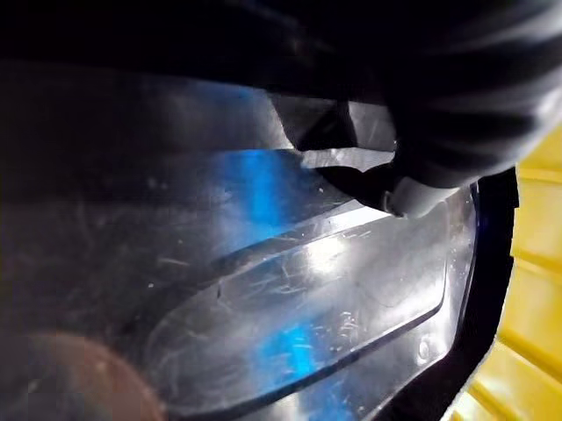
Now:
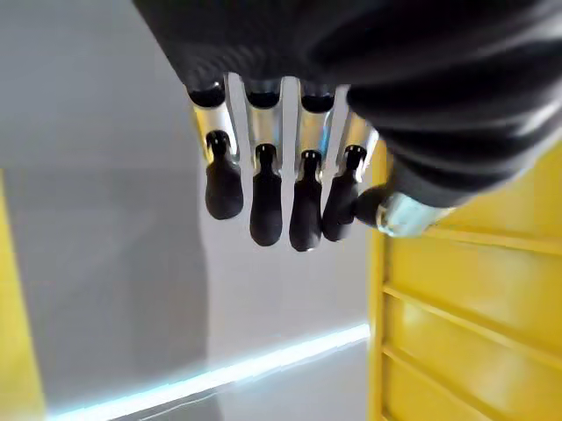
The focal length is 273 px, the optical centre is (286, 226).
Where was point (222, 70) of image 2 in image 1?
on the gripper
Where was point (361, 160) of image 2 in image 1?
moved
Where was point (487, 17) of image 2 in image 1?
on the gripper
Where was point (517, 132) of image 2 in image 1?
on the gripper
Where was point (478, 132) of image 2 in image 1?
on the gripper
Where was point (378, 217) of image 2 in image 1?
on the gripper
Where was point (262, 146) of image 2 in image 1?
moved
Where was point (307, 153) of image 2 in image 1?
moved
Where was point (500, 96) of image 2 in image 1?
on the gripper
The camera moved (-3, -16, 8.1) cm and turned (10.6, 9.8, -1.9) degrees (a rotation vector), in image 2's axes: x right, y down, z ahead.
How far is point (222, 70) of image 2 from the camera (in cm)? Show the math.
Match in image 1: it moves with the camera, so can't triangulate
Depth by eye ≈ 7.8 cm
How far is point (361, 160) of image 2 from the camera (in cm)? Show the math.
Match in image 1: it moved, so can't triangulate
Depth by eye ≈ 12.6 cm
